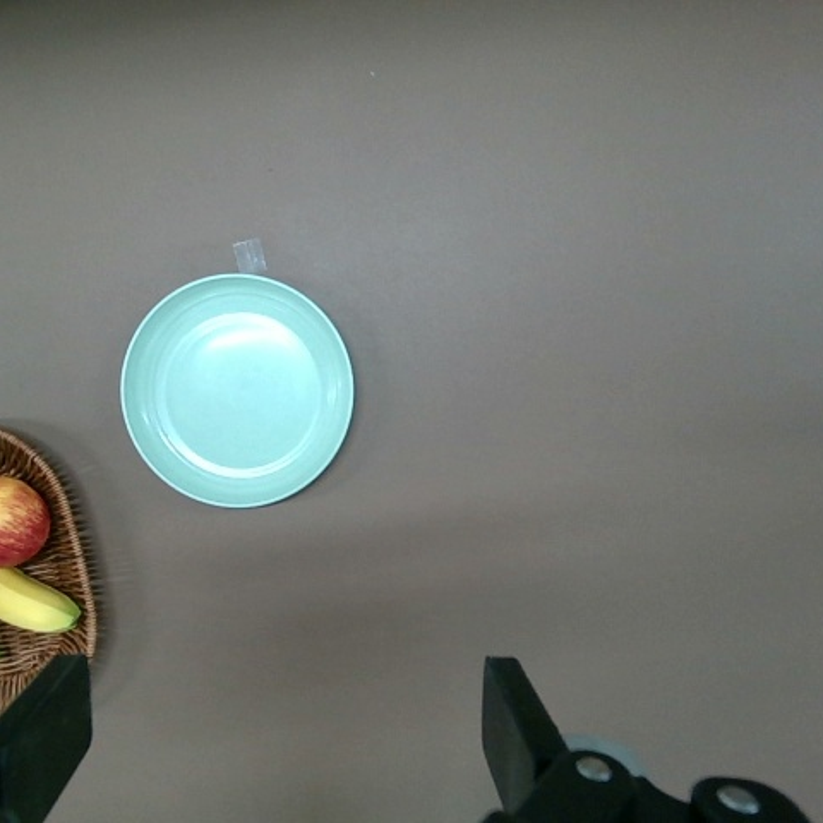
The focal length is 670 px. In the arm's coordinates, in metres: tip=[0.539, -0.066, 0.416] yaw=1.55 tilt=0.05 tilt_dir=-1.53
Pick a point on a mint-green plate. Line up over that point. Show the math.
Mint-green plate: pixel (235, 378)
Going straight down, the gripper lands at: (344, 445)
Gap right in the image ≈ -0.094 m
Gap up in the image ≈ 0.061 m
Image right, in the arm's axes = (cos(yaw), sin(yaw)) = (cos(1.55), sin(1.55)) = (0.021, 1.000)
Image up, in the arm's axes = (-sin(yaw), cos(yaw)) = (-1.000, 0.021)
Move = gap right * image right + gap up * image up = -0.094 * (0.021, 1.000) + 0.061 * (-1.000, 0.021) = (-0.063, -0.093) m
New position = tip + move = (0.539, -0.066) + (-0.063, -0.093) = (0.476, -0.159) m
Distance to move = sqrt((-0.063)^2 + (-0.093)^2) = 0.112 m
Lined up before the move (within 0.02 m)? 0.112 >= 0.02, so no
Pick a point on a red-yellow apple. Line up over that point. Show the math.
Red-yellow apple: pixel (0, 523)
Going straight down, the gripper lands at: (344, 445)
Gap right in the image ≈ -0.273 m
Gap up in the image ≈ -0.050 m
Image right, in the arm's axes = (cos(yaw), sin(yaw)) = (cos(1.55), sin(1.55)) = (0.021, 1.000)
Image up, in the arm's axes = (-sin(yaw), cos(yaw)) = (-1.000, 0.021)
Move = gap right * image right + gap up * image up = -0.273 * (0.021, 1.000) + (-0.050) * (-1.000, 0.021) = (0.044, -0.274) m
New position = tip + move = (0.539, -0.066) + (0.044, -0.274) = (0.583, -0.340) m
Distance to move = sqrt(0.044^2 + (-0.274)^2) = 0.278 m
Lined up before the move (within 0.02 m)? 0.278 >= 0.02, so no
